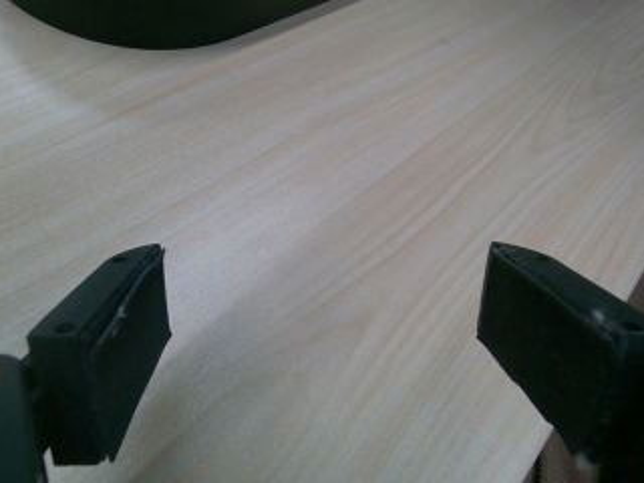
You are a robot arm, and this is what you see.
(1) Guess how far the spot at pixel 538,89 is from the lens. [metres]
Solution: 0.260m.
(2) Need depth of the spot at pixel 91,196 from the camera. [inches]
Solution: 5.7in.
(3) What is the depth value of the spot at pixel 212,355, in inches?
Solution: 5.2in.
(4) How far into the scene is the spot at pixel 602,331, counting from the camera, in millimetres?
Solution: 68mm.
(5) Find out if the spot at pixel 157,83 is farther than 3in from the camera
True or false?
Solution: True.
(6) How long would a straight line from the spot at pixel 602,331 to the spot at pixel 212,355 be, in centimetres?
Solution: 10.1cm.
